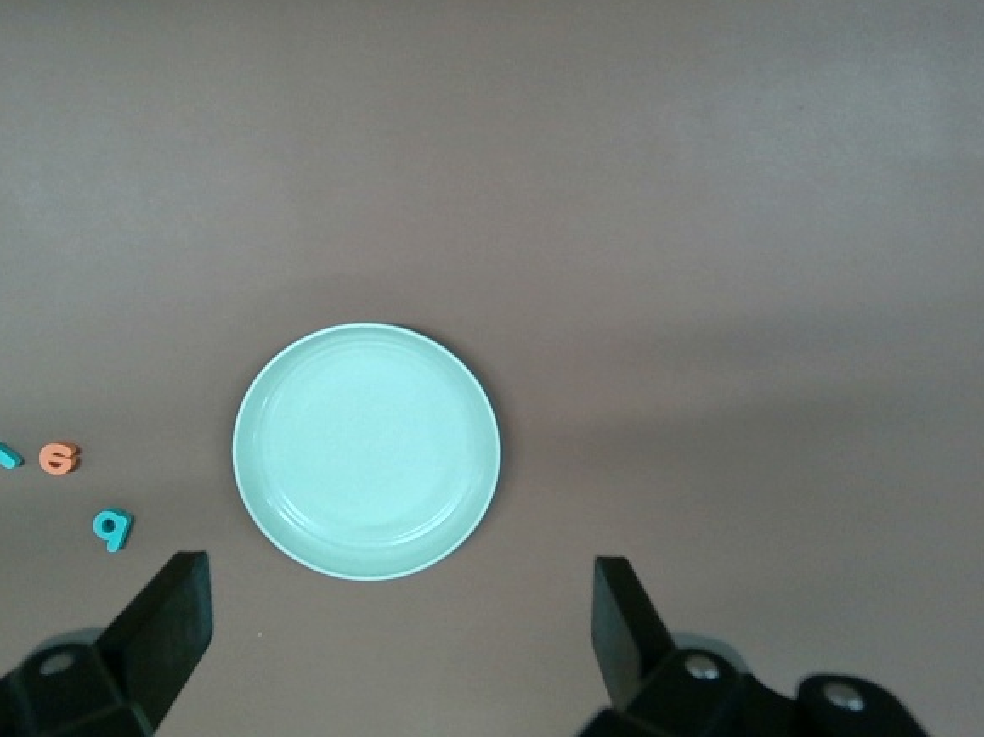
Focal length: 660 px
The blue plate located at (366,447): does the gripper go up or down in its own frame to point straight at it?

down

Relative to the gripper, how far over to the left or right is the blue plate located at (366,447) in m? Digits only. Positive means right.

-0.052

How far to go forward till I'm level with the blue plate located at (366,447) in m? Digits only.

0.338

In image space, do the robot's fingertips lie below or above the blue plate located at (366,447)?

below

